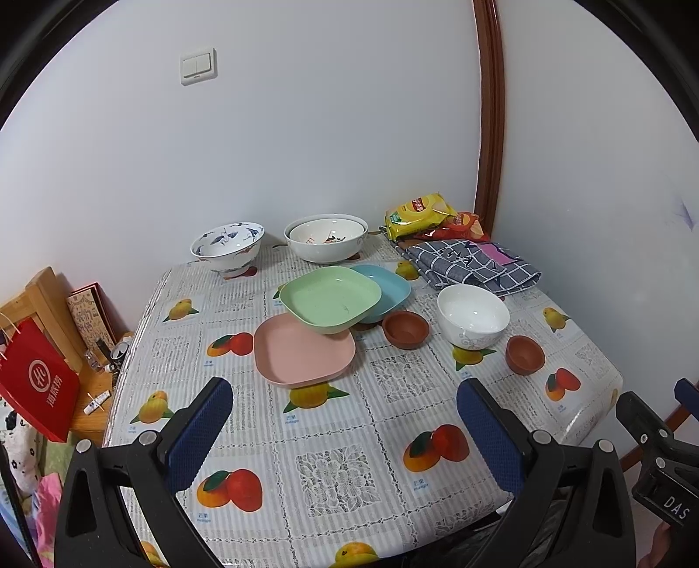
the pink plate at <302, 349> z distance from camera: 40.0 centimetres
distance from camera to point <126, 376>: 34.3 centimetres
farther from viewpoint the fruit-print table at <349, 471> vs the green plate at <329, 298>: the green plate
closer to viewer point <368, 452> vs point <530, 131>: point <368, 452>
